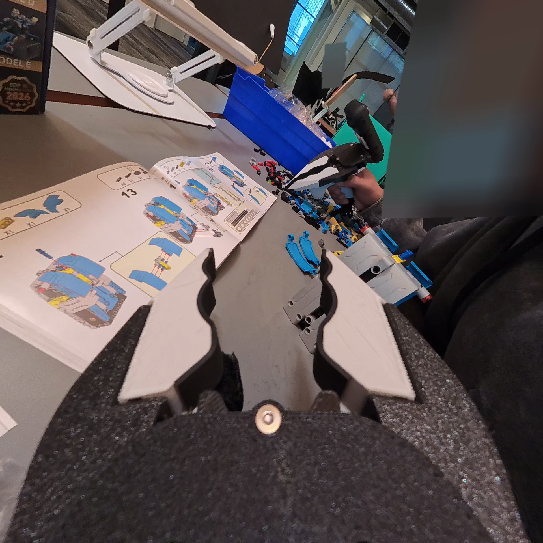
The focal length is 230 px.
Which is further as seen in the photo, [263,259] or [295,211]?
[295,211]

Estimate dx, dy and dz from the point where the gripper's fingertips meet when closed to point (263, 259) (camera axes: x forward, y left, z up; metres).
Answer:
(0.126, 0.010, 0.001)

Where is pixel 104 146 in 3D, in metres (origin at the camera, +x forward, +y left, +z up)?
(0.241, 0.177, 0.132)

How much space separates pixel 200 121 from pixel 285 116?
19.4 cm

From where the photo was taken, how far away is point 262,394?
0.555 ft

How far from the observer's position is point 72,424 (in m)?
0.054

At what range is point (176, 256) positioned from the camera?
0.616 feet

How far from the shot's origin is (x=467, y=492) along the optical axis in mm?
44

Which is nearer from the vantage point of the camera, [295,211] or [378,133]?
[295,211]

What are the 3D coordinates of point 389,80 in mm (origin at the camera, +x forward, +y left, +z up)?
(1391, -721, 1168)

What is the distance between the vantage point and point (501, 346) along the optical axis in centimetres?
21.7

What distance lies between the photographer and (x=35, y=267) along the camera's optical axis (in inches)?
5.25

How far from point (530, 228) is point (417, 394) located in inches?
12.49

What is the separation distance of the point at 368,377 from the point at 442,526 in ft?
0.096

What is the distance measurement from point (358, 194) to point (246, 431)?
0.528m

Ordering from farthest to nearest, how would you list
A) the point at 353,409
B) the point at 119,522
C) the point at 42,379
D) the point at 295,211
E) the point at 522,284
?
the point at 295,211 > the point at 522,284 > the point at 42,379 > the point at 353,409 > the point at 119,522

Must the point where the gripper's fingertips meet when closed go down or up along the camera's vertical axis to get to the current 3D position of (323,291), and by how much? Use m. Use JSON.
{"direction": "down", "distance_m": 0.024}

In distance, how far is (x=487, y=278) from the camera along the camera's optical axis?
0.269 m

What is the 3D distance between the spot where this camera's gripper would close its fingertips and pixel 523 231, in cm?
29.9

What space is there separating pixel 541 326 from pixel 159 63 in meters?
3.809

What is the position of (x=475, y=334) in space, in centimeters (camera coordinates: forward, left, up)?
(25.0, -22.4, -6.9)

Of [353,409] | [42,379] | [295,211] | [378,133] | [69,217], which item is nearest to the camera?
[353,409]

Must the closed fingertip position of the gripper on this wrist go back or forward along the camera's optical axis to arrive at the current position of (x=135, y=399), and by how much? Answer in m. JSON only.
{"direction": "back", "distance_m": 0.093}

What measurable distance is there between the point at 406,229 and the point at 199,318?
19.35 inches

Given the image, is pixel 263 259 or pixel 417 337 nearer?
pixel 417 337

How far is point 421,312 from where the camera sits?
1.345ft

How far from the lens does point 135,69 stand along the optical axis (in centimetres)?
40.2
